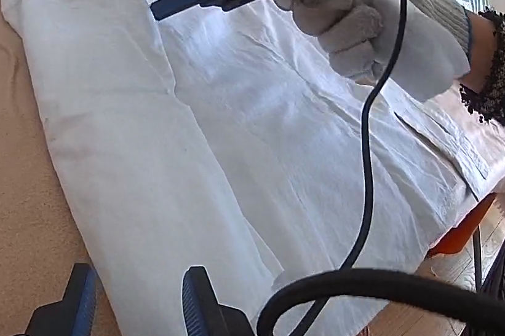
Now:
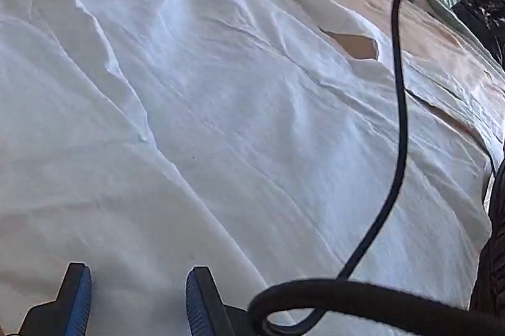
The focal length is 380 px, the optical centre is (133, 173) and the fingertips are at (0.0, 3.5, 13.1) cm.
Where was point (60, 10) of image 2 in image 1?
[126, 1]
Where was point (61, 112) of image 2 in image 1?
[121, 69]
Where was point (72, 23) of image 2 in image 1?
[133, 11]
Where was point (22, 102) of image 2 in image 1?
[94, 58]
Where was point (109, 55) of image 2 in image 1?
[156, 37]
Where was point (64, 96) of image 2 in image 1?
[122, 59]
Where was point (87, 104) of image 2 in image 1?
[137, 67]
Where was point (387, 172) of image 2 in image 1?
[355, 160]
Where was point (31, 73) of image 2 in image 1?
[101, 41]
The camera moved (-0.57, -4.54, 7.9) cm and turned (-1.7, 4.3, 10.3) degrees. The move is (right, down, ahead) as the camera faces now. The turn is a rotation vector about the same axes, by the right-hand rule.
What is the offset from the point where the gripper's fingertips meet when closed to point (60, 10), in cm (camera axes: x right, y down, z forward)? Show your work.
In image 1: (126, 1)
Lens distortion: too large to triangulate
Depth by eye ~ 24.8 cm
Right of the camera ~ -5.1 cm
Down from the camera ~ -11.6 cm
Offset = (right, down, depth) - fingertips = (-5.1, -11.6, 24.8) - (0.0, 3.5, 13.1) = (-5.1, -15.1, 11.7) cm
If I closed now, would that point be between the fingertips? no
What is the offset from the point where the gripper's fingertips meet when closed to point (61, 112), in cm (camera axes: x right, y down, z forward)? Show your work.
In image 1: (121, 69)
Lens distortion: small
Corrected for the turn = (121, 69) rotated by (1.7, -4.3, -10.3) degrees = (72, 63)
Parallax in y = 63 - 112 = -49 px
Pixels from centre = 63 - 173 = -110 px
Depth = (focal length * move down - pixels from centre * move ahead) / parallax = (380 * (-4.54) - (-110) * 7.9) / (-49) = (-1725.2 - (-869)) / (-49) = -856.2 / (-49) = 17.5 cm
Right of the camera = (x - centre x) * depth / focal length = (61 - 133) * 17.5 / 380 = -3.3 cm
Down from the camera = (y - centre y) * depth / focal length = (112 - 173) * 17.5 / 380 = -2.8 cm
Offset = (right, down, depth) - fingertips = (-3.3, -2.8, 17.5) - (0.0, 3.5, 13.1) = (-3.3, -6.3, 4.4) cm
If I closed now, would that point be between the fingertips? no
